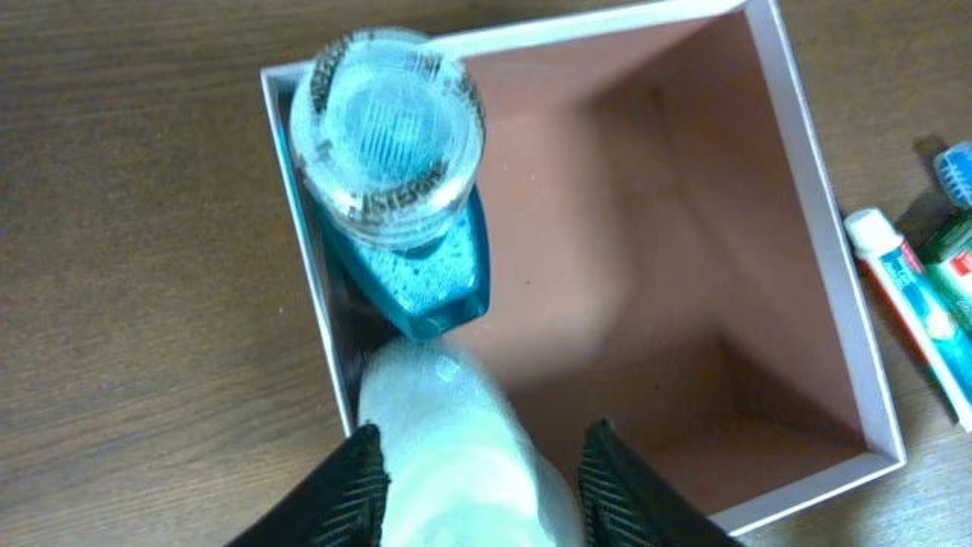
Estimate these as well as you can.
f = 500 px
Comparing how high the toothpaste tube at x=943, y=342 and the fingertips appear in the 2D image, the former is higher.
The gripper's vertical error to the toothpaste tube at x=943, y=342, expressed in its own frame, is 8.6 centimeters down.
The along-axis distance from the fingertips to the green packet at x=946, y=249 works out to 18.7 centimeters.
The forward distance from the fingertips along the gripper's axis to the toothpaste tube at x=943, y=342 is 16.4 centimeters.
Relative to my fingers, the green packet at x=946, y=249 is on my right.
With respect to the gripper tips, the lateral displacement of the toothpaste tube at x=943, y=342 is 26.2 centimeters right.
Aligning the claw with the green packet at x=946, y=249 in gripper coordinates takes 26.3 centimeters right and 3.8 centimeters down.
